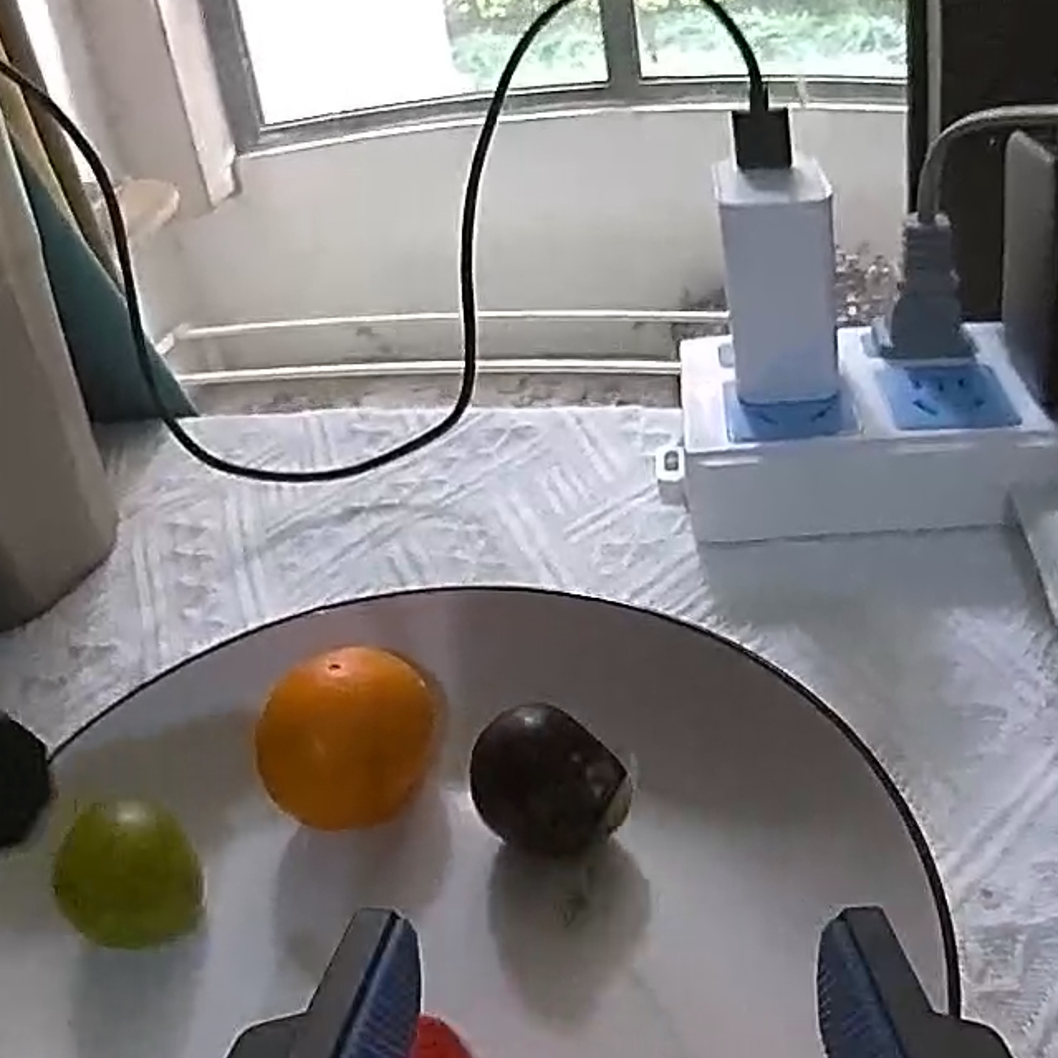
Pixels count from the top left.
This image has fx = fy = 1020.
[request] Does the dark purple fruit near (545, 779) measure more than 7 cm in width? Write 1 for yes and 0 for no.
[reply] 0
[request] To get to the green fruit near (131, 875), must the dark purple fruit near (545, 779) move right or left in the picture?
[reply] Left.
